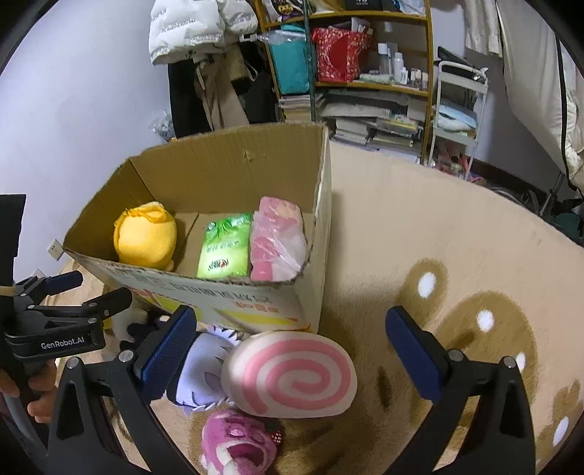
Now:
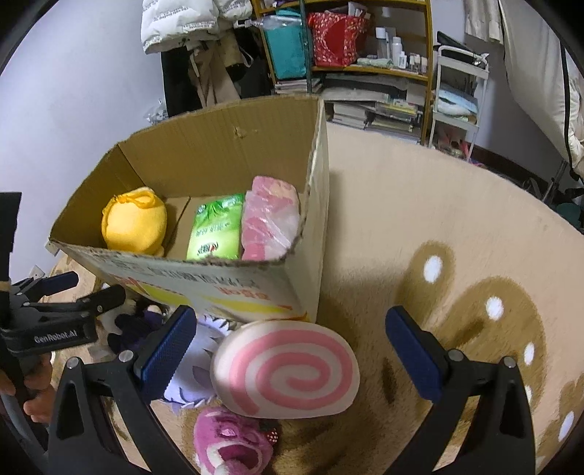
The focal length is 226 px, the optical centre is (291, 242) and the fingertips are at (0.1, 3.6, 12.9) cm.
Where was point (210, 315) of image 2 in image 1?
[219, 325]
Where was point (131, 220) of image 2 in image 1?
[143, 233]
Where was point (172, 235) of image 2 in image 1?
[181, 249]
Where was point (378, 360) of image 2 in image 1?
[374, 368]
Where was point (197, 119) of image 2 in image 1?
[209, 141]
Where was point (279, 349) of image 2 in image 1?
[286, 356]
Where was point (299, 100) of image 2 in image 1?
[305, 128]
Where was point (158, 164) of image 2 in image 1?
[168, 181]
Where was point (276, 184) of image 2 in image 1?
[282, 205]
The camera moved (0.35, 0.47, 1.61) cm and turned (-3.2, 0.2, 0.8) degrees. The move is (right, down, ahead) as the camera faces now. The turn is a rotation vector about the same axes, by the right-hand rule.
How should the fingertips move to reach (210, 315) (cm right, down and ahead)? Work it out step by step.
In image 1: (219, 325)
Lens distortion: small
With the camera's turn undone = (219, 325) rotated by (3.2, -0.2, -0.8) degrees = (221, 312)
Parallax in x = 221 - 210 = 11 px
Pixels from centre = 221 - 291 = -70 px
Depth = (focal length * move right - pixels from centre * move ahead) / parallax = (226 * 0.35 - (-70) * 1.61) / 11 = (79.1 - (-112.7)) / 11 = 191.8 / 11 = 17.4 cm
Right of the camera: about -6.9 cm
Down from the camera: about 6.1 cm
Offset = (right, down, depth) - fingertips = (-6.9, 6.1, 17.4) - (0.1, 3.6, 12.9) = (-7.0, 2.5, 4.5) cm
Is that point where the fingertips would close? no
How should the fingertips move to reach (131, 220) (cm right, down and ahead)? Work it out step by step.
In image 1: (143, 233)
Lens distortion: too large to triangulate
Depth by eye: about 19.2 cm
Right of the camera: about -16.6 cm
Down from the camera: about -2.3 cm
Offset = (right, down, depth) - fingertips = (-16.6, -2.3, 19.2) - (0.1, 3.6, 12.9) = (-16.7, -5.9, 6.3) cm
Is that point where the fingertips would close? no
